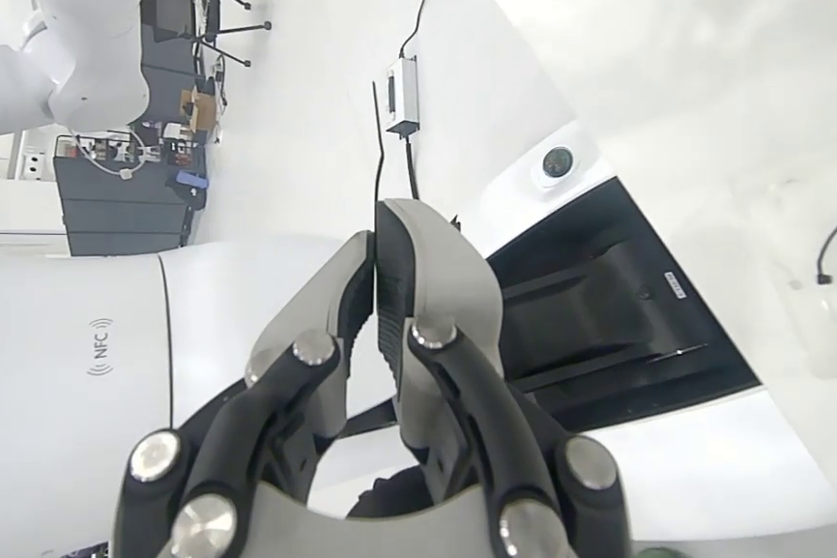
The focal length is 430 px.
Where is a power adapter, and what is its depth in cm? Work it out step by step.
Location: (400, 94)
Opposite edges: (403, 57), (403, 138)
Apparent span = 138 - 57 = 81 px
Actual span ~ 29.3 cm
Distance = focal length * actual span / apparent span = 430 * 29.3 / 81 = 155.5 cm
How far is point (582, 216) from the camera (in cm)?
67.8
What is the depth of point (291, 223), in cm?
262.5
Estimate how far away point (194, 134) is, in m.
4.249
